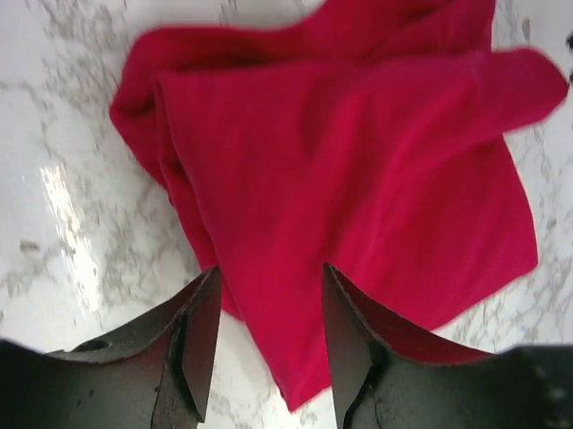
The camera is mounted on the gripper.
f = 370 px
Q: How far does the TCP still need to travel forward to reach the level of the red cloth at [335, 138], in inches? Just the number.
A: 2.8
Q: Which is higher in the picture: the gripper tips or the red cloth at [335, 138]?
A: the red cloth at [335, 138]
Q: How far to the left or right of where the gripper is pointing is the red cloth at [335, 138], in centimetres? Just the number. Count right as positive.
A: 3.2
